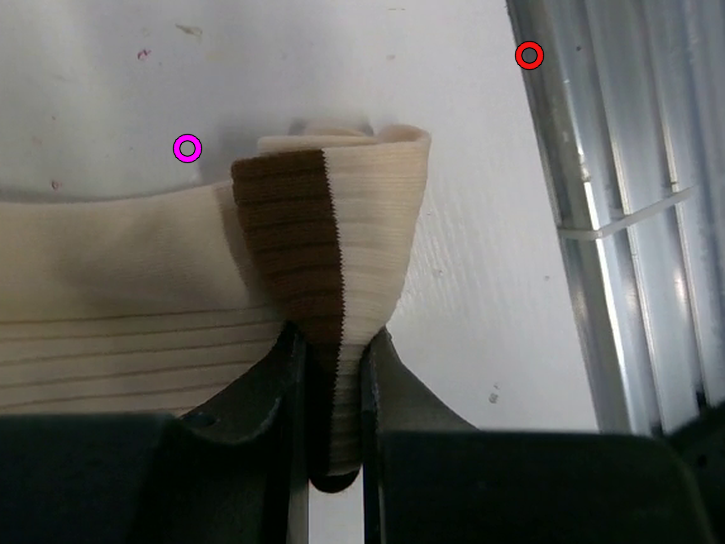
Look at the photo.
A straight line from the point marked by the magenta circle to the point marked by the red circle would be 0.13 m long.
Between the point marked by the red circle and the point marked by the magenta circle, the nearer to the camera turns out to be the point marked by the magenta circle.
